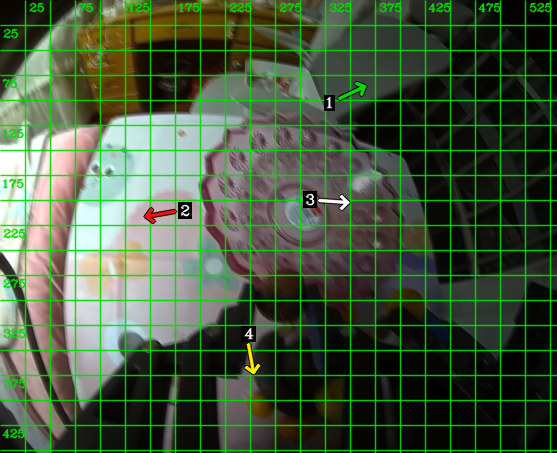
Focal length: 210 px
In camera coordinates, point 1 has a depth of 41.3 cm.
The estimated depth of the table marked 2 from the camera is 24.8 cm.
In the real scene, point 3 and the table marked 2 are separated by 29.9 cm, point to point.
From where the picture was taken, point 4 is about 20.8 cm away.
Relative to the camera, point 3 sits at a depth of 32.8 cm.
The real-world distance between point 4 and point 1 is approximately 62.5 cm.
